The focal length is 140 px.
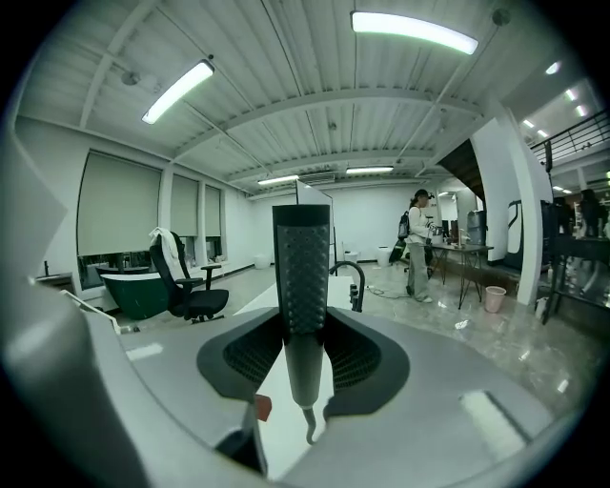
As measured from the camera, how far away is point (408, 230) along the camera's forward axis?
1.863 m

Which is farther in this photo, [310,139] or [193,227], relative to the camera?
[193,227]

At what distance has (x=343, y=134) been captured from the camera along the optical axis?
2.425 m

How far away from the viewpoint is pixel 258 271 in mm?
4404

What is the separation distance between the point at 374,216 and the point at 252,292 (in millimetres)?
4061

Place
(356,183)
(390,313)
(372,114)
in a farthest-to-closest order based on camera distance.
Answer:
(356,183) → (372,114) → (390,313)

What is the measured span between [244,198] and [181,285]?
13.791 feet

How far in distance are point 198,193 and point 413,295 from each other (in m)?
5.048

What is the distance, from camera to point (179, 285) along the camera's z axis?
43.66 inches

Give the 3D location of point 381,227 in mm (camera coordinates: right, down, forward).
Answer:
(2429, -383, 4279)

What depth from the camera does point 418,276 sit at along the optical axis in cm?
172.8

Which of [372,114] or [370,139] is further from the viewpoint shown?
[370,139]

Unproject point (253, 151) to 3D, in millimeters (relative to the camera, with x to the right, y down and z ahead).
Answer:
(-1149, -1940, 2784)

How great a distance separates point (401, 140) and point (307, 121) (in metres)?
2.066

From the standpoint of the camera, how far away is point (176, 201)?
8.539 ft

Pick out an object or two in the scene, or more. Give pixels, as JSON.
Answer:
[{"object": "handle", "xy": [301, 277]}]

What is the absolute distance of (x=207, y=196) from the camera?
348.9 centimetres

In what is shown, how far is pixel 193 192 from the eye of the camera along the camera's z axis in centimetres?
302.8
